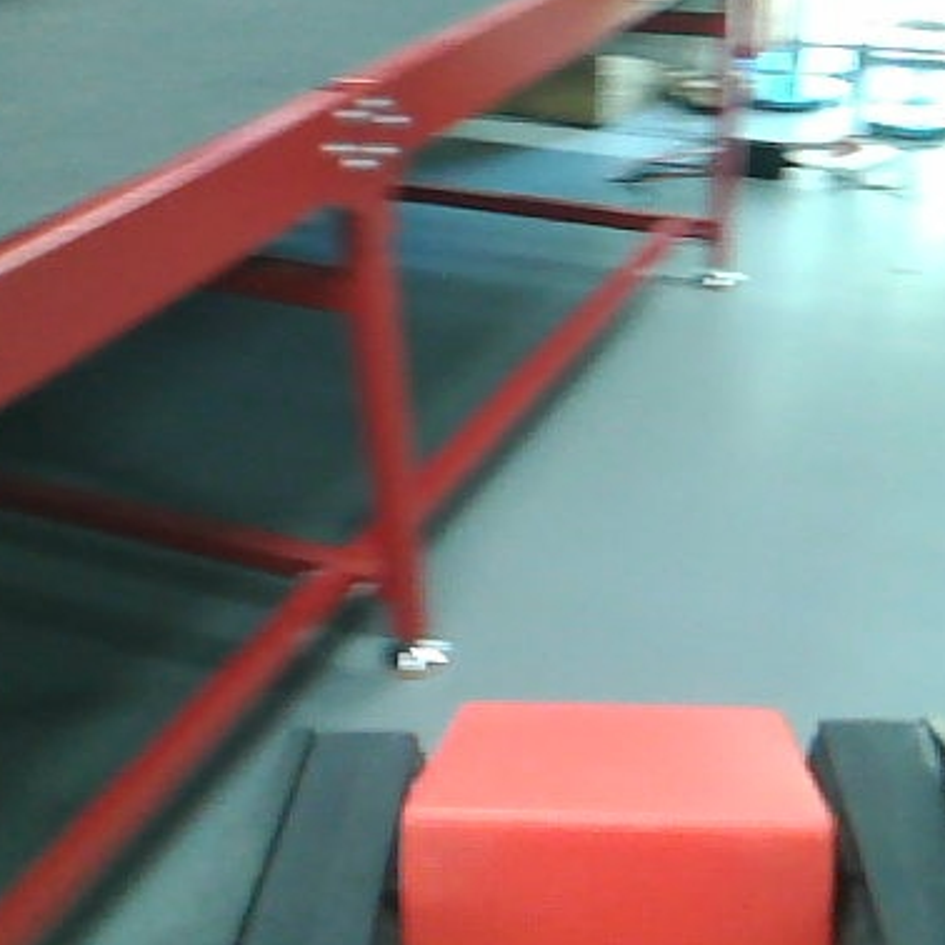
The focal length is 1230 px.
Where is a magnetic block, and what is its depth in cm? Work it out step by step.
Position in the image: (616, 863)
Opposite edges: (403, 907), (828, 907)
Size in the image = 828 − 403 = 425 px
Actual size ≈ 3.3 cm
Depth = focal length × actual size ÷ size in the image = 1230 × 3.3 ÷ 425 = 9.6 cm
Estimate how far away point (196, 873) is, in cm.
9.7
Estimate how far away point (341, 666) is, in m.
1.681
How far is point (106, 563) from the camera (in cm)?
188.6
